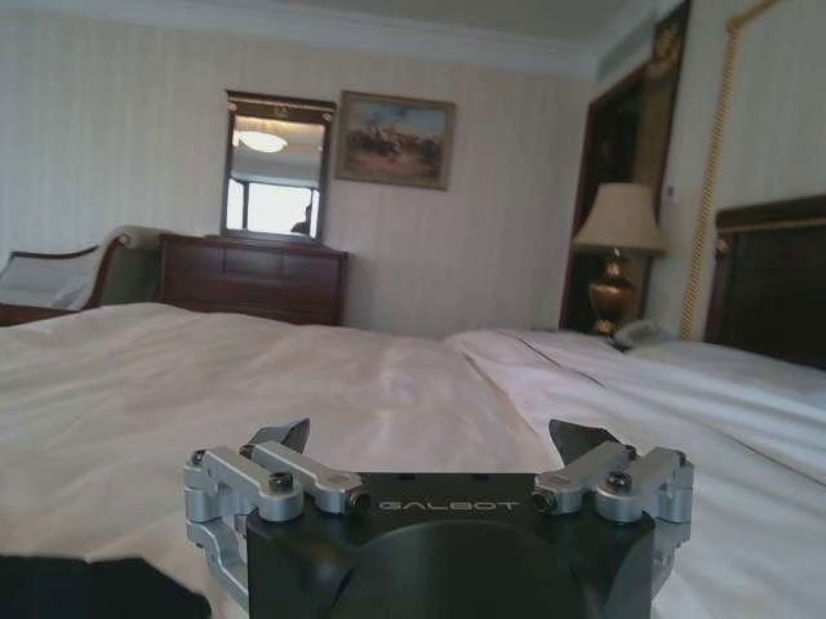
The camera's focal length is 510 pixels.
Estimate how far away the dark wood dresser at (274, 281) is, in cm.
316.3
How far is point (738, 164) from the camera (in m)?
1.944
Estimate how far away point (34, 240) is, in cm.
352.6
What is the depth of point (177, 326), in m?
1.338
